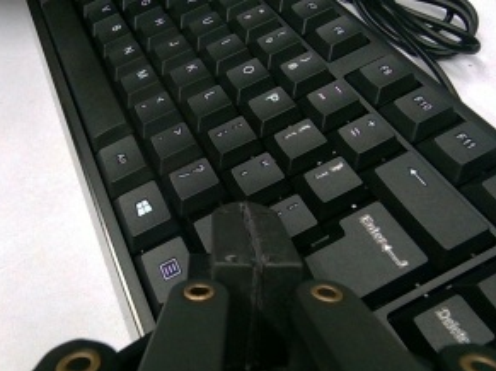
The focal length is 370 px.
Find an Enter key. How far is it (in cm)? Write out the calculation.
Pixel: (375, 247)
Edges: (344, 235), (394, 293)
Apparent span = √((394 − 344)² + (293 − 235)²) = 77 px
Real span ≈ 2.0 cm
Depth = focal length × real span / apparent span = 370 × 2.0 / 77 = 9.6 cm
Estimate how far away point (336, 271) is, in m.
0.102
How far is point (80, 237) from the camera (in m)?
0.145
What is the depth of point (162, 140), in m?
0.136
